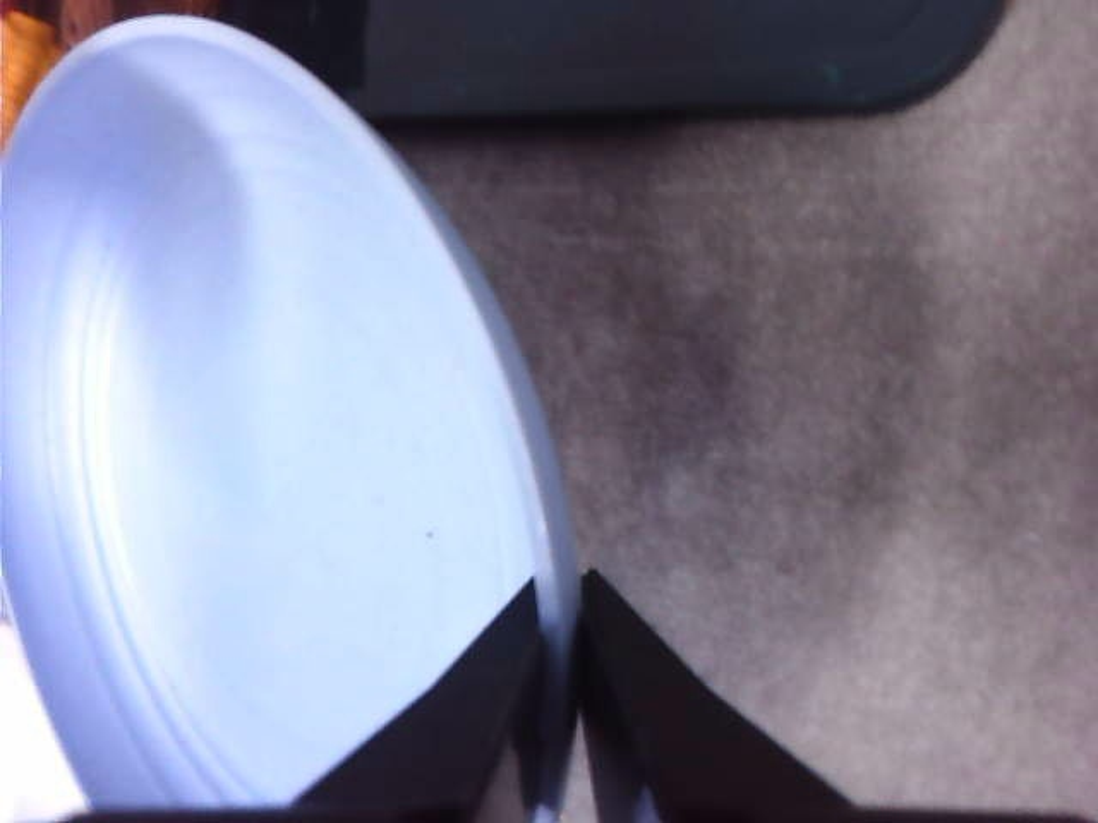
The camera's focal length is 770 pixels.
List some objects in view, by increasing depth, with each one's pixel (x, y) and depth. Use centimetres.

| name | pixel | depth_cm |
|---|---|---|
| black plastic tray | [390, 59] | 25.1 |
| orange object | [30, 48] | 30.6 |

